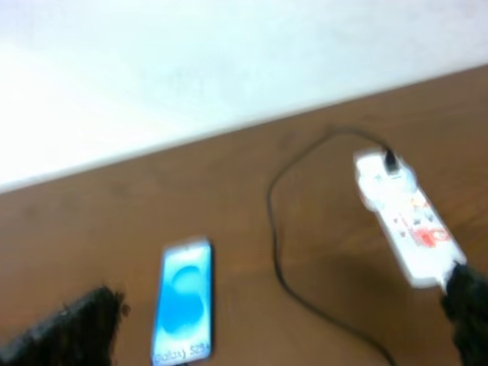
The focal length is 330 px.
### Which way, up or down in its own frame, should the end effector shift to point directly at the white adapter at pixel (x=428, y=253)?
down

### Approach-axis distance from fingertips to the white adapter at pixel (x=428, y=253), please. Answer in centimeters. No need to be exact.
approximately 23 cm

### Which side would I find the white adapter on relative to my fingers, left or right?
right

